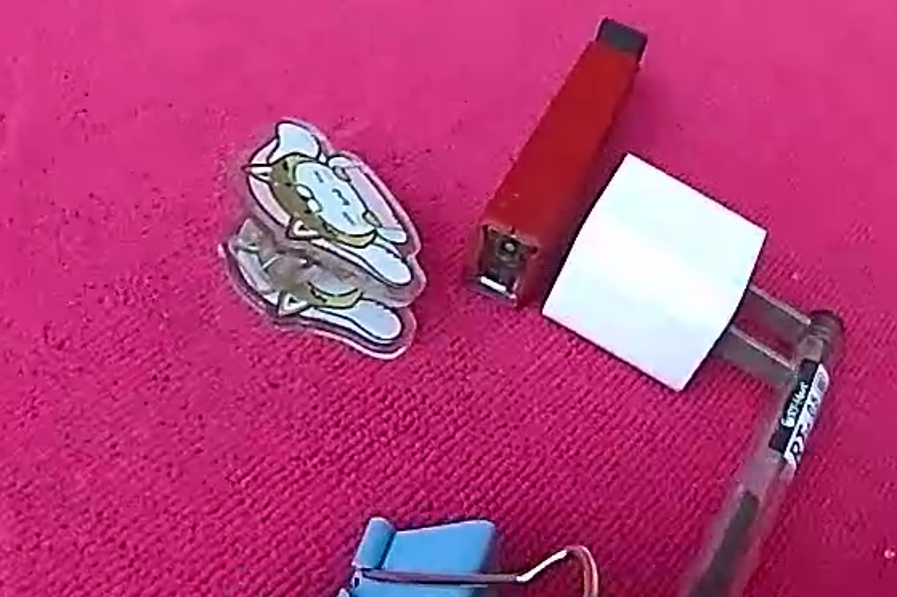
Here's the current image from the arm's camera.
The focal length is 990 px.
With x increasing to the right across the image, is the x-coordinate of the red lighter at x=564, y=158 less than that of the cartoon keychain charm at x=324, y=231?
no
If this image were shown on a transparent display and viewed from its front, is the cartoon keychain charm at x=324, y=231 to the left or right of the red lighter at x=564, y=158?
left
